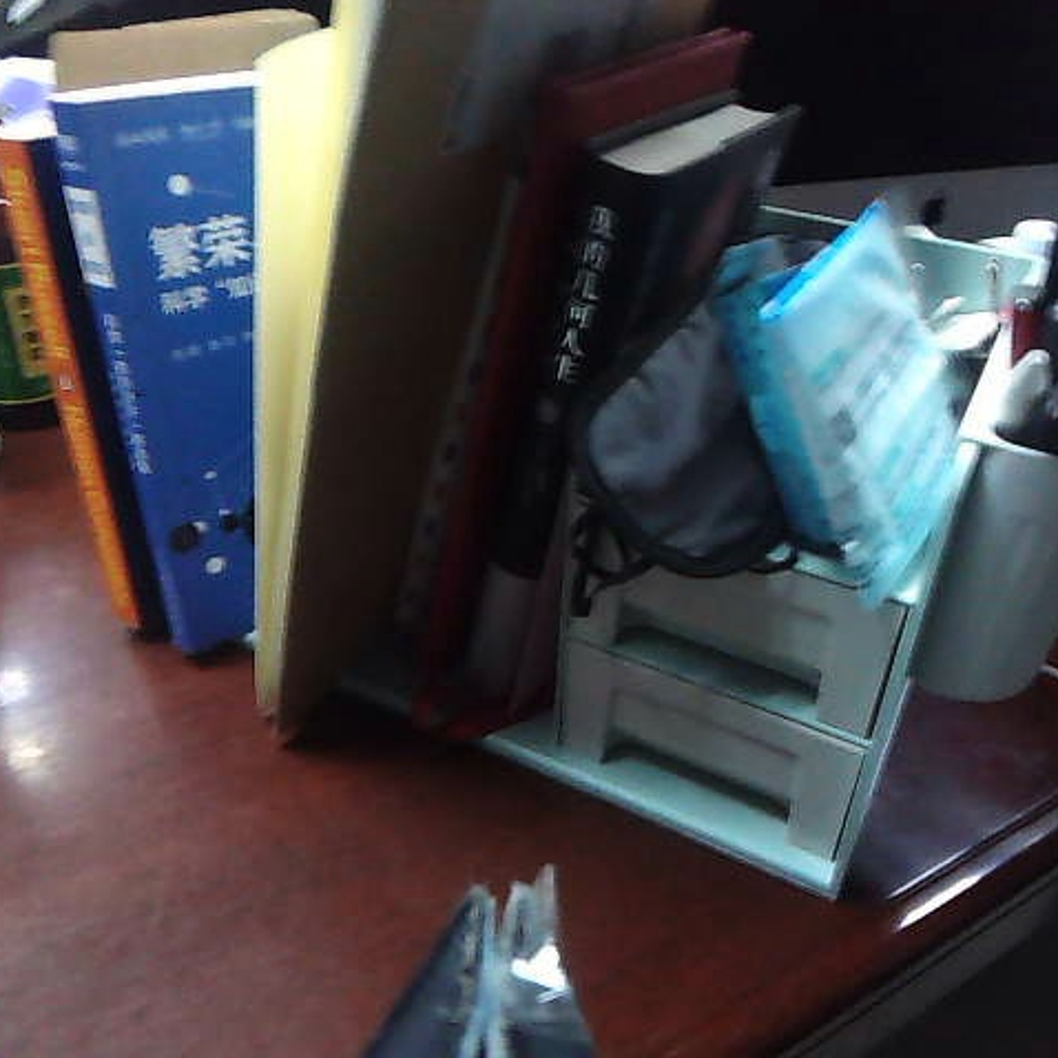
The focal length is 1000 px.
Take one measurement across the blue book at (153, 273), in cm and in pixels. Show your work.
Actual size ≈ 18.7 cm
Edges: (153, 83), (153, 556)
Apparent size = 556 - 83 = 473 px
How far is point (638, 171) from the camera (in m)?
0.30
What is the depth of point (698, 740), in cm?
38.4
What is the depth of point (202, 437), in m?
0.41
